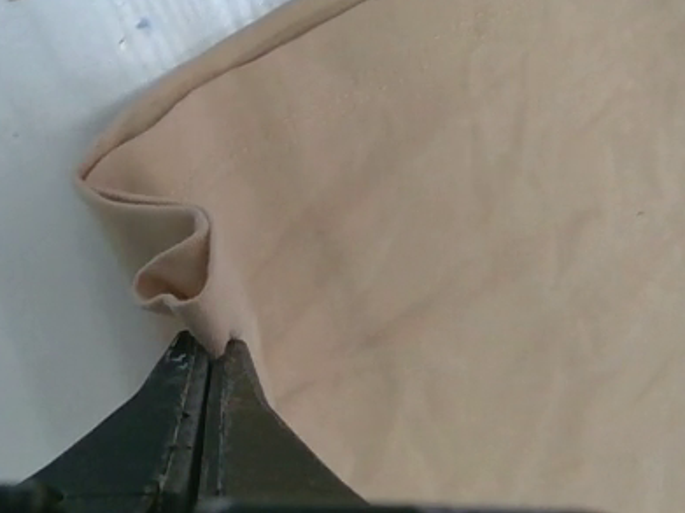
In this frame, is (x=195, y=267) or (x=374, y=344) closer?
(x=195, y=267)

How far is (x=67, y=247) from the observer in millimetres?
191

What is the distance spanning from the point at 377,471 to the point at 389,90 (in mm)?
122

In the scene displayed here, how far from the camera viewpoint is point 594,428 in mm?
279

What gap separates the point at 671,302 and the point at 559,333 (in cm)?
4.3

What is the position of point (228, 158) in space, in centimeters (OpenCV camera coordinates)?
(-3.0, -2.6, 19.8)

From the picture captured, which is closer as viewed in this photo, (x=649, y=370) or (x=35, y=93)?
(x=35, y=93)

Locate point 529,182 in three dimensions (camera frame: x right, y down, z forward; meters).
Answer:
(0.054, -0.022, 0.235)

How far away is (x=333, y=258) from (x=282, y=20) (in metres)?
0.067

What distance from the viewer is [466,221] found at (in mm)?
231

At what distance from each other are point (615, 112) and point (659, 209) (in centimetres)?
3.8

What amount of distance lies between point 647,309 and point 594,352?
23mm

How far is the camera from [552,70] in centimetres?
22.4

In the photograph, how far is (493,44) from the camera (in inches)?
8.45

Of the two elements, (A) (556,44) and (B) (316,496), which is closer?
(B) (316,496)

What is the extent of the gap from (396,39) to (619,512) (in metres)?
0.201

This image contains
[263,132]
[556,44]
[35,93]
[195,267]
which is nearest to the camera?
[195,267]

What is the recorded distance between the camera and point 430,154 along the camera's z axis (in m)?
0.220

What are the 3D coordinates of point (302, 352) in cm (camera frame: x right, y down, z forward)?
(-1.3, 2.9, 22.5)

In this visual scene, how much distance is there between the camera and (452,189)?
0.226 metres

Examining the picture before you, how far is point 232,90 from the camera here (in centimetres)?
19.3

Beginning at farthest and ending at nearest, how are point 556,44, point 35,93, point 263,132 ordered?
point 556,44, point 263,132, point 35,93

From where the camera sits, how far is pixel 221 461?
84 mm
